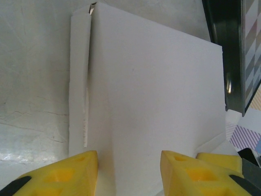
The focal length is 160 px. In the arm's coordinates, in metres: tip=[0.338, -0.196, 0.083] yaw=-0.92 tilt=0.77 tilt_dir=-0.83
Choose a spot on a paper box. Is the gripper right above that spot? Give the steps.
Paper box: pixel (155, 94)
Going straight down, the gripper lands at: (121, 153)
Error right in the picture ≈ 0.041 m
Error up in the picture ≈ 0.026 m
Picture right, in the arm's axes = (cos(yaw), sin(yaw)) = (cos(-0.92), sin(-0.92)) = (0.606, -0.796)
Picture up, in the arm's axes = (-sin(yaw), cos(yaw)) = (0.796, 0.606)
Move = error right × picture right + error up × picture up = 0.041 × (0.606, -0.796) + 0.026 × (0.796, 0.606) = (0.046, -0.017) m
Goal = tip + move = (0.338, -0.196) + (0.046, -0.017) = (0.384, -0.213) m
Distance to move = √(0.046² + (-0.017)²) = 0.049 m
Lined up (within 0.02 m)? 0.049 ≥ 0.02, so no
